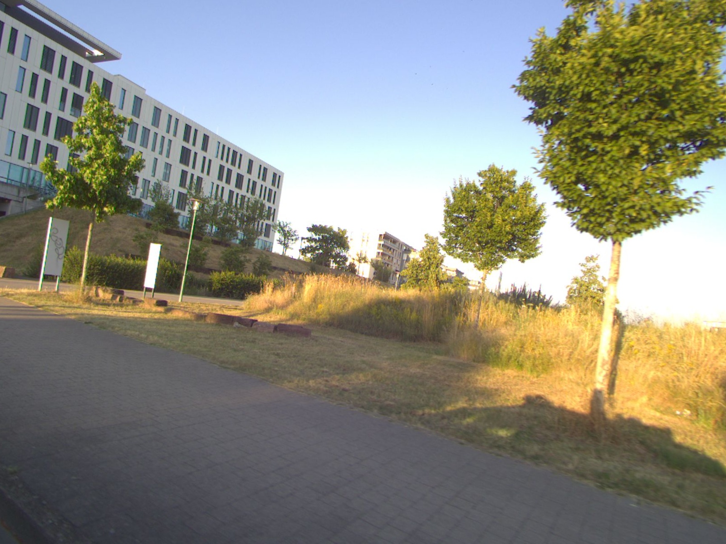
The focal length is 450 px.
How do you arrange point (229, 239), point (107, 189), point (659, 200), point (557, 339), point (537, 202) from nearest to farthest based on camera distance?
point (659, 200) → point (557, 339) → point (107, 189) → point (537, 202) → point (229, 239)

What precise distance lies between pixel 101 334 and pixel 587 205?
25.7ft

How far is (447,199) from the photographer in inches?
607

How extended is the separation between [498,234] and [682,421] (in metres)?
7.51

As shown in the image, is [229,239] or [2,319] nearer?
[2,319]

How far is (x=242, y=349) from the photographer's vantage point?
8.35m

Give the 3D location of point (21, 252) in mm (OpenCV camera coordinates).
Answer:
(-22658, -1210, 28987)

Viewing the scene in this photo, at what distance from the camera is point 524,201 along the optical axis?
1362 centimetres

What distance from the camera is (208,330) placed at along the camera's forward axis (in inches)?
415

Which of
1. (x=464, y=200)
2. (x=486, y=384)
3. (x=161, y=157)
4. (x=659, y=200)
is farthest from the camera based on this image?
(x=161, y=157)

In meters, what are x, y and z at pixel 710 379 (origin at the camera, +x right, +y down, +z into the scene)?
(5.74, 1.72, 7.54)

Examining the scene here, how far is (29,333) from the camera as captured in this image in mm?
6903

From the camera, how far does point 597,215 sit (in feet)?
17.4

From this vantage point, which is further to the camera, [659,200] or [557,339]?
[557,339]

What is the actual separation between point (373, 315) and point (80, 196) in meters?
10.1

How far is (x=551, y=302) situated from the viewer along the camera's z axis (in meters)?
20.8

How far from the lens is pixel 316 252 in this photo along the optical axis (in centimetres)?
6666

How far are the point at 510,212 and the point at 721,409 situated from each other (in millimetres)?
7793

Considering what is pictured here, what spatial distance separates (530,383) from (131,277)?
1906 centimetres

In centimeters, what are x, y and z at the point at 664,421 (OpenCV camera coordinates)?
(456, 219, 690)

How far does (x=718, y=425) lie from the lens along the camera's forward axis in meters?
6.87

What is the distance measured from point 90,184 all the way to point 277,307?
7250 mm

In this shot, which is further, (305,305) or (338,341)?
(305,305)
